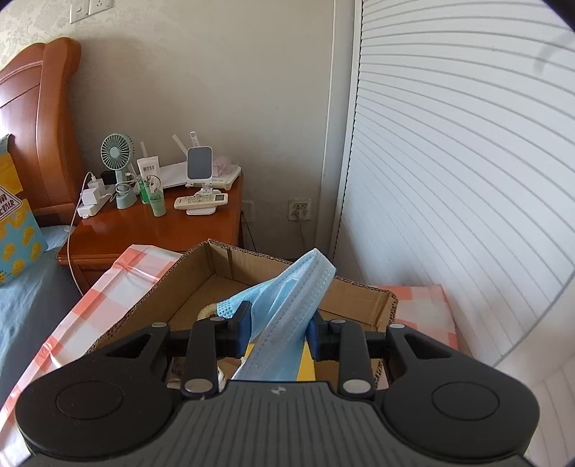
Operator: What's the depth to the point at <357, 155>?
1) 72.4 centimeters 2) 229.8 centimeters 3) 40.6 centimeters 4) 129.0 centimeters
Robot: 1)
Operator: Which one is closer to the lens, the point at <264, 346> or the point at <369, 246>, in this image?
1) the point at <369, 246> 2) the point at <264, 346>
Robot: 2)
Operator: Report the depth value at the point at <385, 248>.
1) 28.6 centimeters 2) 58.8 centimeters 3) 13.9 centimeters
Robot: 2)
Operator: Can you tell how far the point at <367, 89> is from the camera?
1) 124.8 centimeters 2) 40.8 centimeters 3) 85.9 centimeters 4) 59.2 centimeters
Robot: 4)
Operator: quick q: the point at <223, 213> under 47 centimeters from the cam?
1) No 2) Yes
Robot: 1)
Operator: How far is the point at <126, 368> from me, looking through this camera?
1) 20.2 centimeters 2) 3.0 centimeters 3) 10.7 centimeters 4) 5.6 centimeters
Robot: 4)
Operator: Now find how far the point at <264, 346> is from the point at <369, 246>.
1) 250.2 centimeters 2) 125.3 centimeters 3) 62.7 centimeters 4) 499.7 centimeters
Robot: 3)
